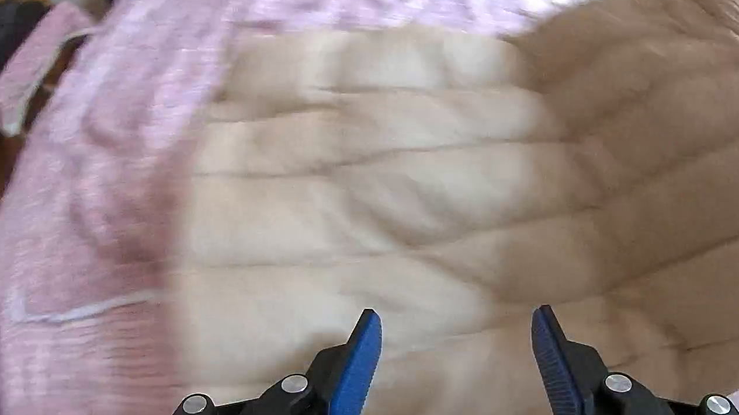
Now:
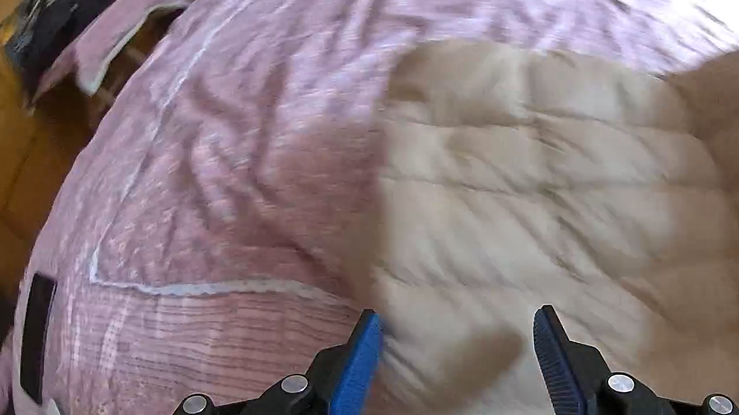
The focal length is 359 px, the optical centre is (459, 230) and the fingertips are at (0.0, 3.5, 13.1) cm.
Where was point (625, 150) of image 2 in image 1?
[428, 115]
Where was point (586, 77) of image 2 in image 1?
[391, 49]
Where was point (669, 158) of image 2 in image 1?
[488, 117]
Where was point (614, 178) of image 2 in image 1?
[409, 146]
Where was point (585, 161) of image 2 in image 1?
[375, 133]
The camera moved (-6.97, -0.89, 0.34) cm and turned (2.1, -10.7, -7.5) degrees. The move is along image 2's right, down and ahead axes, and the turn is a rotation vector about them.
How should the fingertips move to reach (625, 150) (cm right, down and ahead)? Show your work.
Match in image 1: (428, 115)
Lens distortion: too large to triangulate
Depth by eye ≈ 16.7 cm
Right of the camera ≈ 8.5 cm
Down from the camera ≈ -4.1 cm
From the fingertips = (right, down, depth) - fingertips = (8.5, -4.1, 16.7) - (0.0, 3.5, 13.1) = (8.5, -7.6, 3.6) cm
Between the fingers? no
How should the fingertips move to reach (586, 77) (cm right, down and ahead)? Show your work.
Match in image 1: (391, 49)
Lens distortion: too large to triangulate
Depth by eye ≈ 18.3 cm
Right of the camera ≈ 7.3 cm
Down from the camera ≈ -8.8 cm
From the fingertips = (right, down, depth) - fingertips = (7.3, -8.8, 18.3) - (0.0, 3.5, 13.1) = (7.3, -12.3, 5.2) cm
Between the fingers? no
